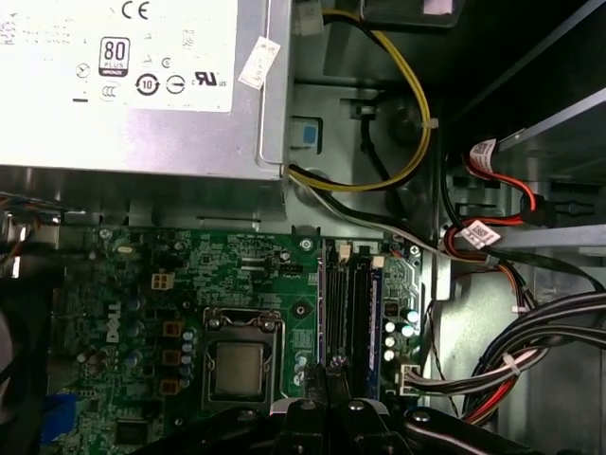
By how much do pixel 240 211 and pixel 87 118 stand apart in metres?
0.110

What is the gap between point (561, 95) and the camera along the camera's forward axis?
154mm

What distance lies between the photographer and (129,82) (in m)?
0.110

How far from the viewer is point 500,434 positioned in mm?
265

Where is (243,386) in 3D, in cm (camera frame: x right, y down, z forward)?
(-3.7, 9.8, 23.8)

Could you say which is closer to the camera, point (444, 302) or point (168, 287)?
point (168, 287)

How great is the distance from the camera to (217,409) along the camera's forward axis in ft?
0.781

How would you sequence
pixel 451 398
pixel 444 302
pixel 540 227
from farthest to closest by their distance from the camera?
pixel 444 302, pixel 451 398, pixel 540 227

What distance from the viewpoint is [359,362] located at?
23.9cm

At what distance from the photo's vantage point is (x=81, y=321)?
0.800 feet

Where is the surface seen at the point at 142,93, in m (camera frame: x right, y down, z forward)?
(-0.047, -0.041, 0.110)

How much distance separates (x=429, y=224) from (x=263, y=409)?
0.167m

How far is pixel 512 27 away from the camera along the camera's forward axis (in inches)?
7.03

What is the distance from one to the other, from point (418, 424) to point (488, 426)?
13.3 centimetres

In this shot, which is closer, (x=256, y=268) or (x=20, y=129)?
(x=20, y=129)

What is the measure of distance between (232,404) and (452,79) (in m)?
0.255

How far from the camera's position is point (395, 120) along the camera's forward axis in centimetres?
26.9

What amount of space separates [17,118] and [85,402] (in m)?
0.203

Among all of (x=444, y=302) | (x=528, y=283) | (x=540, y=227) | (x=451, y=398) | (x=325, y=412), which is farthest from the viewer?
(x=444, y=302)

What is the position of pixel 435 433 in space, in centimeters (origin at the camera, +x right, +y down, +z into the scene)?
(3.4, 5.1, 9.5)

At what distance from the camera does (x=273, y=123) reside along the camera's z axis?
110mm
